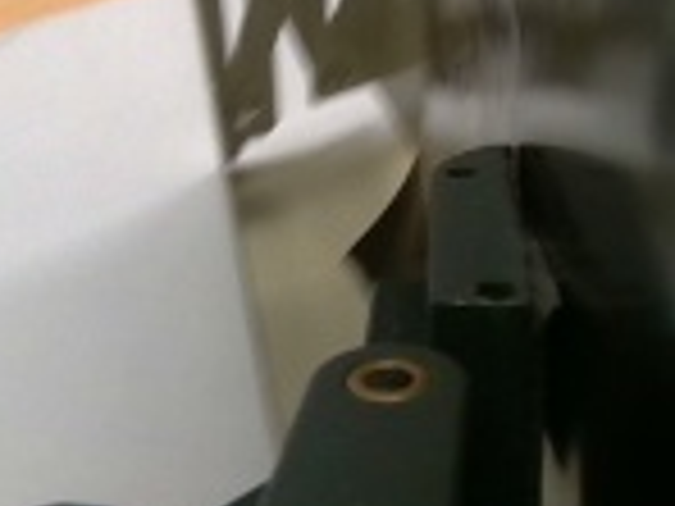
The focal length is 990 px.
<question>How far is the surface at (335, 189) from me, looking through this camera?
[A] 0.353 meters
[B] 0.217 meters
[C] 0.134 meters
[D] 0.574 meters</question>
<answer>A</answer>
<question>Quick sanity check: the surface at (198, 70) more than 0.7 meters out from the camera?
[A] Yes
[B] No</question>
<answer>B</answer>
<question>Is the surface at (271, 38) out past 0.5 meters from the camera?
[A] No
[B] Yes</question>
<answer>A</answer>
